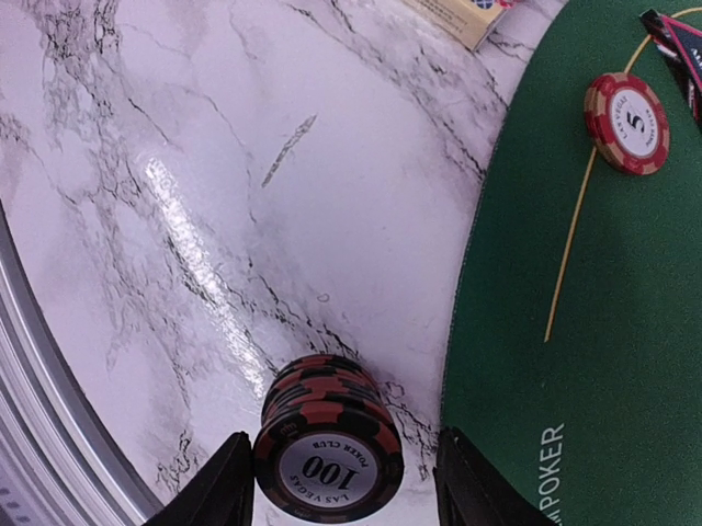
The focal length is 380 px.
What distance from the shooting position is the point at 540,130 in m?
0.115

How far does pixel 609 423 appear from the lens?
0.125m

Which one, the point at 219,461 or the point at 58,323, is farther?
the point at 58,323

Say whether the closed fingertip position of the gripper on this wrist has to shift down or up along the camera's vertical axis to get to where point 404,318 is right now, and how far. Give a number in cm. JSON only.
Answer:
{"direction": "up", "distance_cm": 3.3}

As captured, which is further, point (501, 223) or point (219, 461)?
point (501, 223)

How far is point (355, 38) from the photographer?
0.114 m

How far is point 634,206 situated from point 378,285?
0.108 m

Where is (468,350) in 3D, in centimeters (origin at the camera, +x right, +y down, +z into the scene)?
(4.3, 3.0, 12.2)

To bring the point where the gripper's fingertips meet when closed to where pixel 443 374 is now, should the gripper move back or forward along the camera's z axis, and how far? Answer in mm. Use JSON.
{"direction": "forward", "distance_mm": 30}

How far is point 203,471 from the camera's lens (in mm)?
71

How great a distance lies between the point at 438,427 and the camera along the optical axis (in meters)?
0.126

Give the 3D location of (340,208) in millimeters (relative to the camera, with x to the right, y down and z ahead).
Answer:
(-1, -16, 119)

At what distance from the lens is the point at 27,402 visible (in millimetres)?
127

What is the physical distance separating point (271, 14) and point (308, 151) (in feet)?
0.178

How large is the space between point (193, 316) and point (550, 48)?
6.42 inches

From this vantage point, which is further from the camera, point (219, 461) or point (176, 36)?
point (176, 36)

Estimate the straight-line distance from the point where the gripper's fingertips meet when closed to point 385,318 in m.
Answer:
0.045

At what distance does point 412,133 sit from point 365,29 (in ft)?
0.135

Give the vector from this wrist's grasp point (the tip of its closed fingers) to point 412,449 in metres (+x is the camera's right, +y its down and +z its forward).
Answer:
(0.025, 0.018, 0.033)

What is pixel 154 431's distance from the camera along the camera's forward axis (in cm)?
12.6

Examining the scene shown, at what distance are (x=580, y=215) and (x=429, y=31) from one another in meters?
0.085

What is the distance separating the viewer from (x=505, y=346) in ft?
0.399

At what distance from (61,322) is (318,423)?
0.114m

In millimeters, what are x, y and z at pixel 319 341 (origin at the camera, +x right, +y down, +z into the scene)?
(-7, 27, 123)

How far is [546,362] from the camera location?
0.122 m
